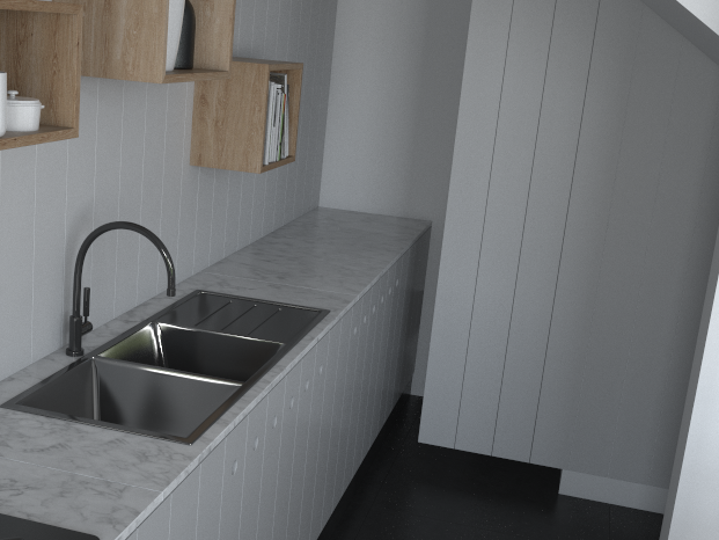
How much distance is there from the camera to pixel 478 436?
4234mm

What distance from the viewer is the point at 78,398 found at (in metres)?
2.46

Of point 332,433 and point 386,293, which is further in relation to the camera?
point 386,293

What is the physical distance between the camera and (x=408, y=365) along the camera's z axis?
4896 millimetres

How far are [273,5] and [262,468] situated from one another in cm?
205

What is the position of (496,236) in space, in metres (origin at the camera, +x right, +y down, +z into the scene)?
(0.53, -0.13, 4.05)

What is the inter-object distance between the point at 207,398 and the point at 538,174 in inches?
76.5

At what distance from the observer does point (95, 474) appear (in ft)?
6.28

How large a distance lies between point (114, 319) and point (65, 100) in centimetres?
102

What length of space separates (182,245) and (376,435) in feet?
4.51

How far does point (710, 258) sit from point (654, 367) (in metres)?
0.46

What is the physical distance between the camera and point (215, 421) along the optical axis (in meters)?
2.23

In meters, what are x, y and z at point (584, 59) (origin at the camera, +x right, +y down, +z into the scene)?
(0.82, -0.77, 3.85)

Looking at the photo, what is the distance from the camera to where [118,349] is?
269 cm

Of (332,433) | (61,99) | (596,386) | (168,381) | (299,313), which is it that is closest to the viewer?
(61,99)

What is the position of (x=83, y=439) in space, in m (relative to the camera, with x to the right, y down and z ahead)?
(-0.57, 0.35, 2.06)

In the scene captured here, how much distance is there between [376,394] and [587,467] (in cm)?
89

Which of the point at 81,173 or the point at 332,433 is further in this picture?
the point at 332,433

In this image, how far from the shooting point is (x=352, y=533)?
3.67m

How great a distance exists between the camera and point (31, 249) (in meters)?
2.39

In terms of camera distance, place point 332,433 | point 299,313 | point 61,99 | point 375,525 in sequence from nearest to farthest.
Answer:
point 61,99
point 299,313
point 332,433
point 375,525

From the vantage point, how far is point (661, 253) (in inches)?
155

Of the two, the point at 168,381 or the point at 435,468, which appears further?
the point at 435,468
